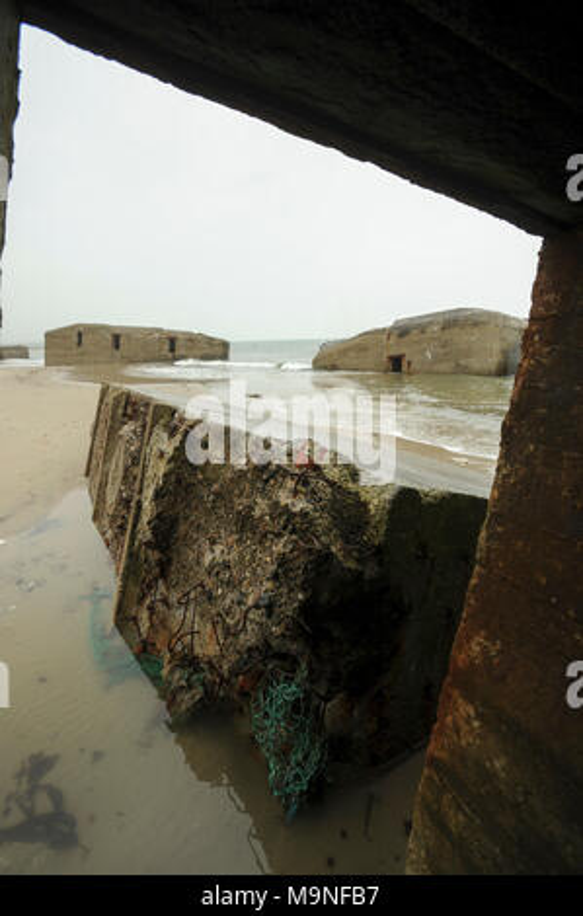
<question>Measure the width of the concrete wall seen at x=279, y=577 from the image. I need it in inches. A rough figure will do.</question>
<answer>Best guess: 81in.</answer>
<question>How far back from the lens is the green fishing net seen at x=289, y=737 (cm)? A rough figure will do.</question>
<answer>That's 247cm.</answer>
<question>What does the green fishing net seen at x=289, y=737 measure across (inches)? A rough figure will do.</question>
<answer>That'd be about 12in.</answer>
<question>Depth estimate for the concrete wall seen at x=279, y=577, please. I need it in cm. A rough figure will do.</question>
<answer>About 242cm from the camera.</answer>
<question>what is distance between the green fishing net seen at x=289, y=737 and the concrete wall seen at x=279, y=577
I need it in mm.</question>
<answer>Straight line: 791mm.</answer>
